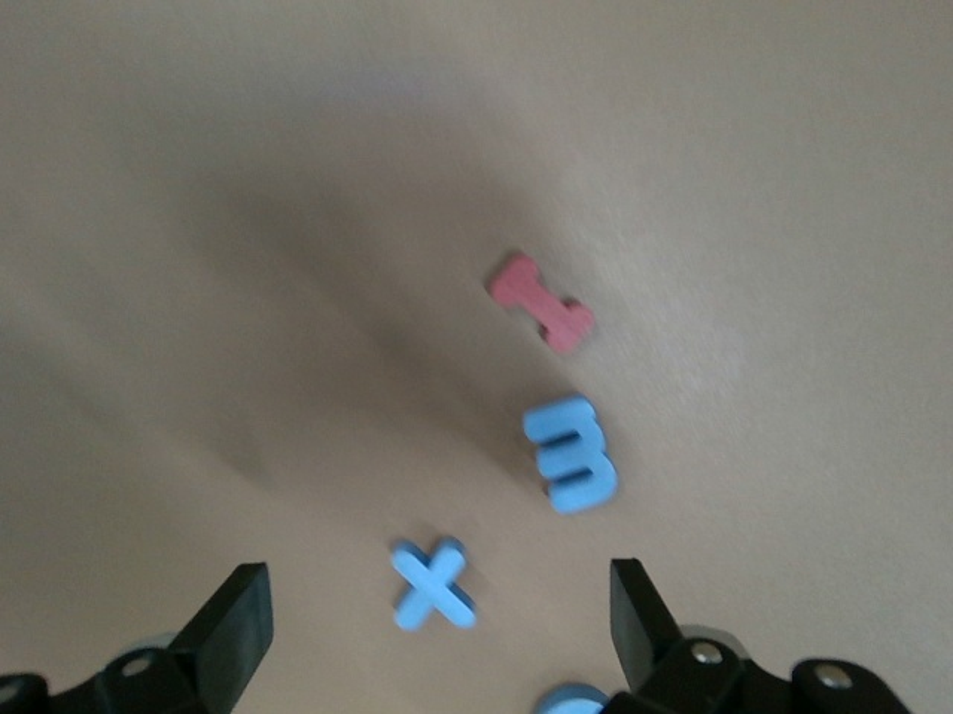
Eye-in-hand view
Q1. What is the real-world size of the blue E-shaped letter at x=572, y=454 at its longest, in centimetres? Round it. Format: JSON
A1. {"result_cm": 4}

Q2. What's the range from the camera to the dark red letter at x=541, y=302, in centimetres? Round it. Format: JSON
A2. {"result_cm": 18}

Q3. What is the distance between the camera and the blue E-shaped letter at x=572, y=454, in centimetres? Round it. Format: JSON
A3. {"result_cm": 19}

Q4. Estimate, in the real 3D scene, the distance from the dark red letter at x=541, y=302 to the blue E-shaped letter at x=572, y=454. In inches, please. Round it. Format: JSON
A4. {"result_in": 2}

